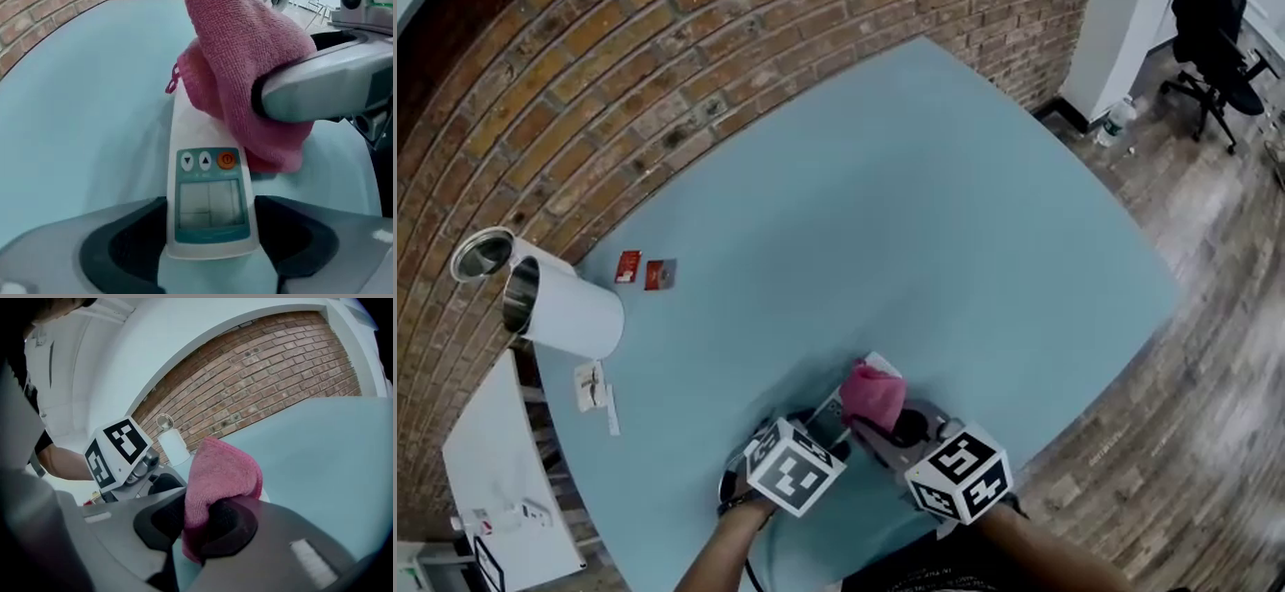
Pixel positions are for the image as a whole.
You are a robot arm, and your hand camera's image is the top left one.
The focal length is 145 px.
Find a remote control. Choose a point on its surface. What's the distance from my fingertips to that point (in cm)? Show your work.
Where the fingertips would meet: pixel (221, 193), depth ≈ 11.0 cm
Remote control: pixel (207, 201), depth ≈ 8.0 cm
Forward = object depth − fingertip depth = 8.0 − 11.0 = -3.0 cm
Right of the fingertips ≈ -1.0 cm
Down from the fingertips ≈ -0.9 cm
Total distance = √(forward² + right² + down²) = √((-3.0)² + (-1.0)² + (-0.9)²) = 3.3 cm
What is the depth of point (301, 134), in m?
0.082
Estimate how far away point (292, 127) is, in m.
0.079
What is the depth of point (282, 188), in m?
0.107
